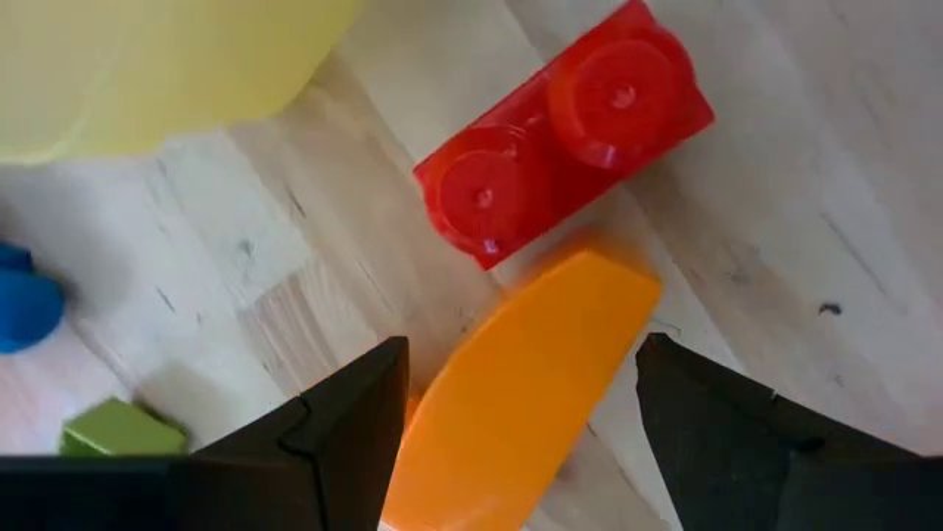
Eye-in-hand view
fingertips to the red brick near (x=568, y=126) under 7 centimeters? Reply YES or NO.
YES
